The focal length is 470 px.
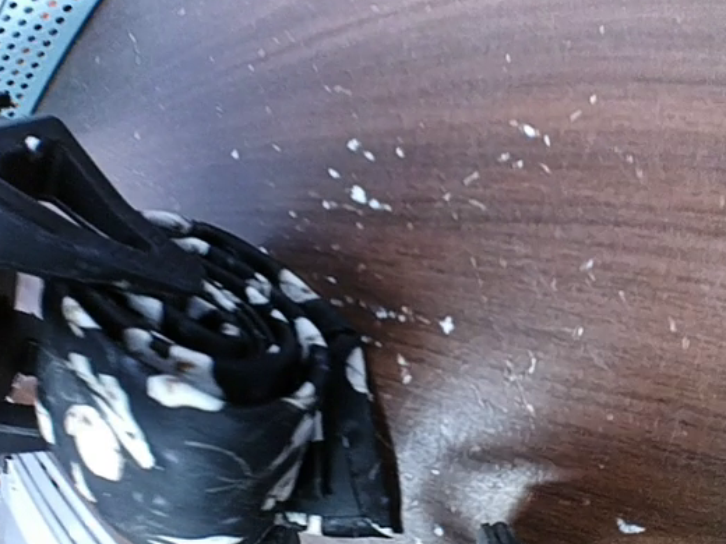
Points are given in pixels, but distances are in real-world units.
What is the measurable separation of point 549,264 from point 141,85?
22.9cm

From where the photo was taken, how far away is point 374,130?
0.425 feet

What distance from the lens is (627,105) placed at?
0.294ft

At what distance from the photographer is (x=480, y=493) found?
0.100 meters

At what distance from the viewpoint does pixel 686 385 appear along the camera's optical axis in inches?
3.04

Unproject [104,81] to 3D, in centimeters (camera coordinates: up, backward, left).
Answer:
(12.8, -26.8, 17.3)

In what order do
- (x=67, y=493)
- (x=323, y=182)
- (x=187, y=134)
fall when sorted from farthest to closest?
(x=67, y=493), (x=187, y=134), (x=323, y=182)

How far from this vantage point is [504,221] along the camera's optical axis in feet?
0.344

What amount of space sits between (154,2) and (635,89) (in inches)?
10.74

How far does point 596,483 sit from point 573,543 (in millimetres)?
15

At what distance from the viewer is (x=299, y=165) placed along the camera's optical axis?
0.145 meters

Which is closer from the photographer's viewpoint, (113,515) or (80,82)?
(113,515)

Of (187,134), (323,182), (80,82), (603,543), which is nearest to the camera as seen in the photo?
(603,543)

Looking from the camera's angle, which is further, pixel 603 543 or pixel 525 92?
pixel 525 92

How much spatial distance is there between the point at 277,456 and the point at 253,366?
0.75 inches

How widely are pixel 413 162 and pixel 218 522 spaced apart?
0.098m

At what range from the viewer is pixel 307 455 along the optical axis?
4.18 inches

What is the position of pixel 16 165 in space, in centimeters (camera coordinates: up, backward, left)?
(2.6, -9.1, 8.3)

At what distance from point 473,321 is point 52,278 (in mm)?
97

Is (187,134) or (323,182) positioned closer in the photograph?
(323,182)

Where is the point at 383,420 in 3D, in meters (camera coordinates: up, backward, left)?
(-0.038, -0.118, -0.005)

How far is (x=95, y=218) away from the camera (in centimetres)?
10.0

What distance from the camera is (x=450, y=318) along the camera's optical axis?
11.0 cm
